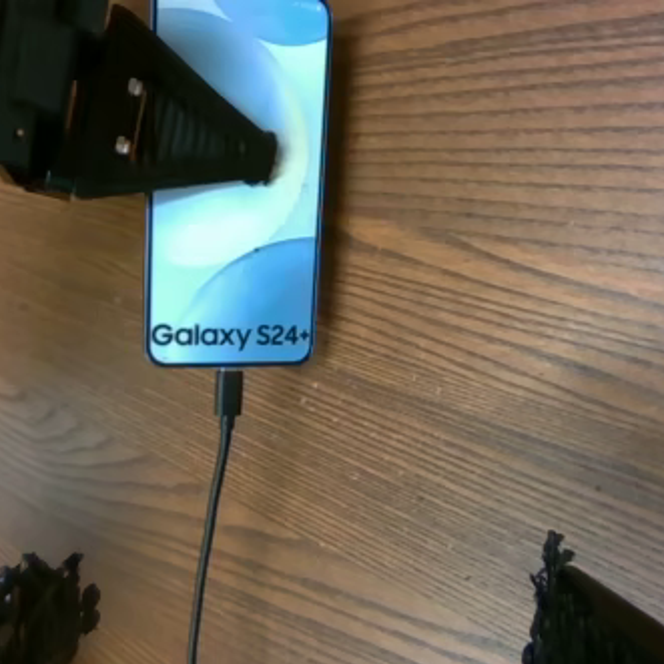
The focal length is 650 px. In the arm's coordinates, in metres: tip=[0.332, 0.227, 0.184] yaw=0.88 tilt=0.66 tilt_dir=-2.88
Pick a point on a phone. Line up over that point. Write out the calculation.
Phone: at (233, 231)
Where the gripper would land: (576, 420)
Offset right in the image ≈ -0.129 m
Offset up in the image ≈ 0.075 m
Image right, in the arm's axes = (cos(yaw), sin(yaw)) = (cos(0.88), sin(0.88)) = (0.637, 0.771)
Image up, in the arm's axes = (-sin(yaw), cos(yaw)) = (-0.771, 0.637)
Move = offset right · image right + offset up · image up = -0.129 · (0.637, 0.771) + 0.075 · (-0.771, 0.637) = (-0.140, -0.052) m
Target = tip + move = (0.332, 0.227) + (-0.140, -0.052) = (0.192, 0.175) m
Distance to move = √((-0.140)² + (-0.052)²) = 0.149 m
Already lined up (within 0.02 m)? 0.149 ≥ 0.02, so no
